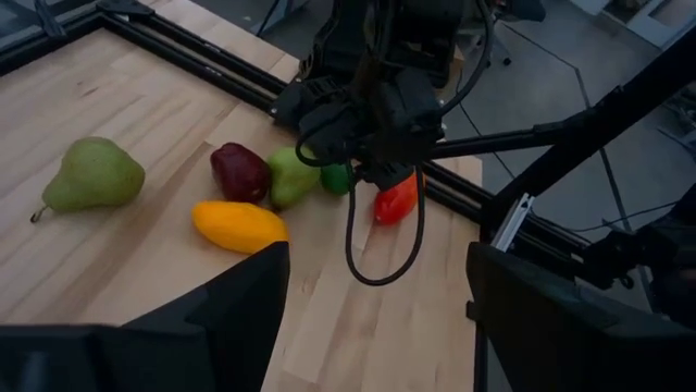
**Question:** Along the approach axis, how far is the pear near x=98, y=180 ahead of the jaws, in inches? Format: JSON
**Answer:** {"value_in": 9.8}

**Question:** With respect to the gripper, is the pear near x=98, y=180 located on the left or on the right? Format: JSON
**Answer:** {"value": "left"}

